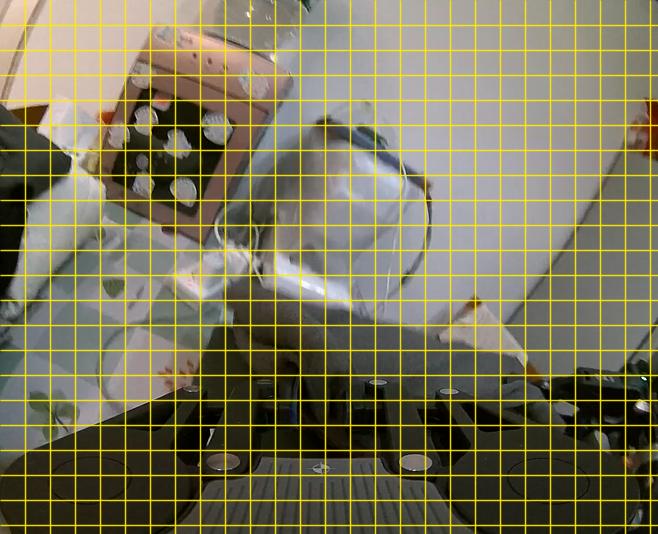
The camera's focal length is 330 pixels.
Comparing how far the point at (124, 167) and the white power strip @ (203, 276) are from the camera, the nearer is the white power strip @ (203, 276).
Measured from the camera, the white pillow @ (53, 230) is 262 millimeters away.
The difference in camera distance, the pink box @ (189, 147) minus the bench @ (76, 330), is 243 millimeters.
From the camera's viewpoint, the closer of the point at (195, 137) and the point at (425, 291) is the point at (195, 137).
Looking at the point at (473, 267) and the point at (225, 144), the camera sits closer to the point at (225, 144).
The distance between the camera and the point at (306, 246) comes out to 513 millimeters.
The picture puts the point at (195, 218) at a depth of 564 millimeters.
